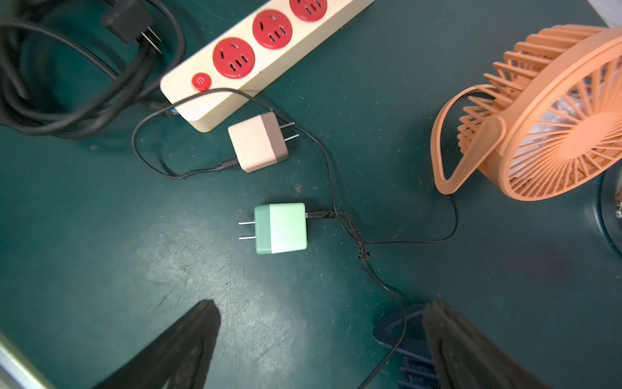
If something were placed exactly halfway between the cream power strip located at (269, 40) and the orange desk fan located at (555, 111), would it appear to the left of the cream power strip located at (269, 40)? no
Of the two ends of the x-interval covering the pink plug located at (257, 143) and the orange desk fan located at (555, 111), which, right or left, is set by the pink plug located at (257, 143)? left
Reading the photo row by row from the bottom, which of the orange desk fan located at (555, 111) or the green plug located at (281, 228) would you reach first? the green plug
